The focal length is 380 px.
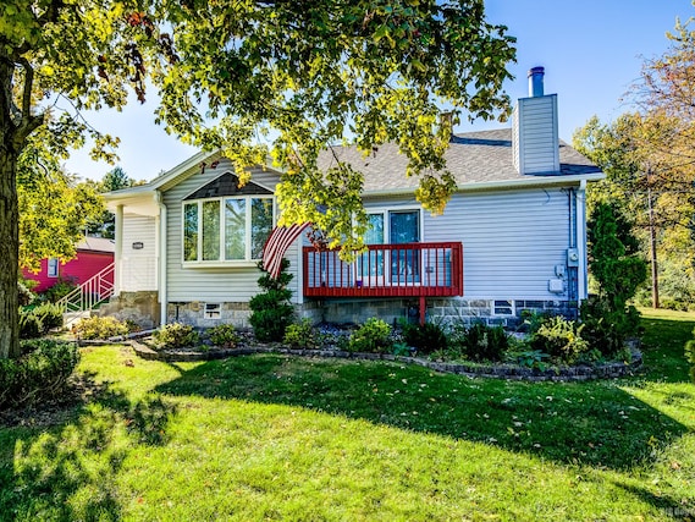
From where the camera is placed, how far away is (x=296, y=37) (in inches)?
148

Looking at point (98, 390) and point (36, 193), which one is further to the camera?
point (36, 193)

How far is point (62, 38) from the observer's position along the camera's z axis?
4625 mm

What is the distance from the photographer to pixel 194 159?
9703mm

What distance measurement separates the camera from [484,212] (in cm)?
970

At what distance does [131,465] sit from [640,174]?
1696cm

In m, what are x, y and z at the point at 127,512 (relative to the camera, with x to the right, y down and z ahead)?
(-1.56, 1.79, 2.66)

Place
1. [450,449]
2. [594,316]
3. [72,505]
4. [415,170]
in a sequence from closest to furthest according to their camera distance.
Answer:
[72,505], [450,449], [415,170], [594,316]

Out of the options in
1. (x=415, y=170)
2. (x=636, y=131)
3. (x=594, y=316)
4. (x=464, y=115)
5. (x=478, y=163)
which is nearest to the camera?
(x=464, y=115)

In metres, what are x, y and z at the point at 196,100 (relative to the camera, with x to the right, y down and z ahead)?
(-2.11, -2.22, 5.24)

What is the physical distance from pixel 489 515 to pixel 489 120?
3597 millimetres

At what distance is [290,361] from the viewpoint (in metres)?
6.80

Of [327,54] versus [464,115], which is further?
[464,115]

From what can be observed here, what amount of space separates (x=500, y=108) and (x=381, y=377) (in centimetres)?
393

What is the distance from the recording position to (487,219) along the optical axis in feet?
31.7

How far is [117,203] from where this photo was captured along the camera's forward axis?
10894 mm

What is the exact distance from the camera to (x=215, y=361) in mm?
6911

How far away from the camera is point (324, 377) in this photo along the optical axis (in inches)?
230

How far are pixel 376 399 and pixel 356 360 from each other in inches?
79.8

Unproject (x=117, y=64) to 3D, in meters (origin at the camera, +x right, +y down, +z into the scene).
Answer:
(-3.54, -3.03, 5.76)

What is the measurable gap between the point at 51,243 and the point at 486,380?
10937 millimetres

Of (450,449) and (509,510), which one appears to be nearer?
(509,510)

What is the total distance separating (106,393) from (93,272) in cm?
2179
